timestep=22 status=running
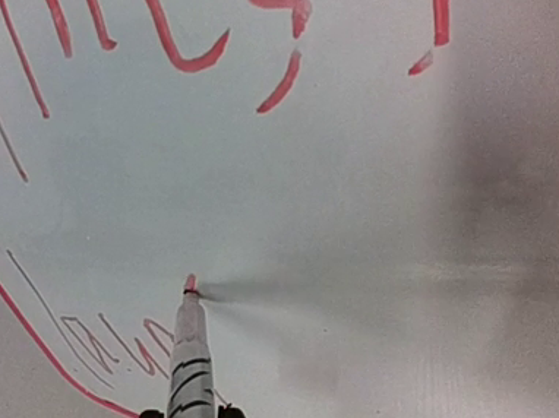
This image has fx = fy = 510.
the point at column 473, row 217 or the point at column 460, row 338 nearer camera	The point at column 473, row 217
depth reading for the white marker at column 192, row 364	10.9 cm
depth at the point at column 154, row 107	10.7 cm
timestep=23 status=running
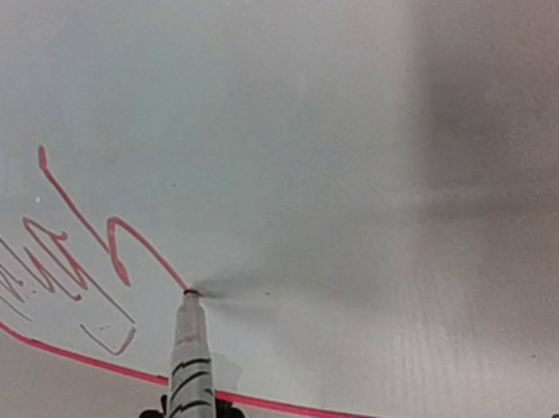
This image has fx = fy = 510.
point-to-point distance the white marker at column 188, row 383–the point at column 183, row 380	0.2 cm
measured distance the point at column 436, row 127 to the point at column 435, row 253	3.3 cm
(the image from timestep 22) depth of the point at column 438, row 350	12.0 cm
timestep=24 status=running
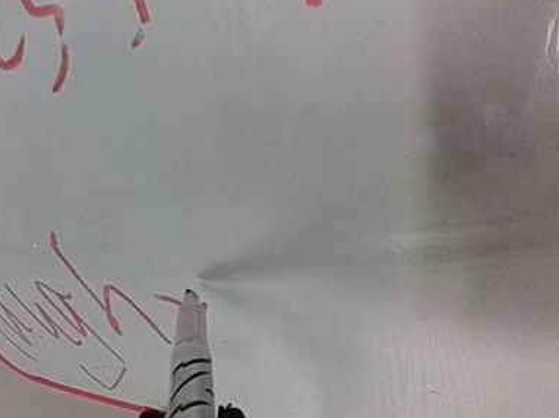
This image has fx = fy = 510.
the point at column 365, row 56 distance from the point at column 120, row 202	8.4 cm
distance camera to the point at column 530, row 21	8.0 cm
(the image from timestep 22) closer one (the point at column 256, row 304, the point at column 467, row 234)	The point at column 467, row 234
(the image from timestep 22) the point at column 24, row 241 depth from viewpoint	18.0 cm
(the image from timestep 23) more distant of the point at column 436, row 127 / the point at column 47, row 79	The point at column 47, row 79
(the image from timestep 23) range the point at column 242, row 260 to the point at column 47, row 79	6.5 cm
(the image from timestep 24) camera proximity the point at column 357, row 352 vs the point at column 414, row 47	The point at column 414, row 47
